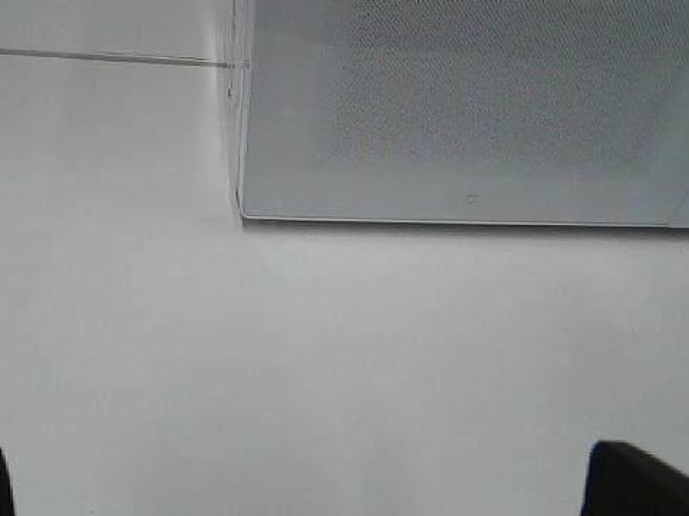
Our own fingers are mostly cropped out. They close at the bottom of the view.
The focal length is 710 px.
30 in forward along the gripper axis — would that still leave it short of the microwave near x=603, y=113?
No.
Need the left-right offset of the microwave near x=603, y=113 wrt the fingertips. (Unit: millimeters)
Measured left/right from the fingertips, the microwave near x=603, y=113 sits 201 mm right.
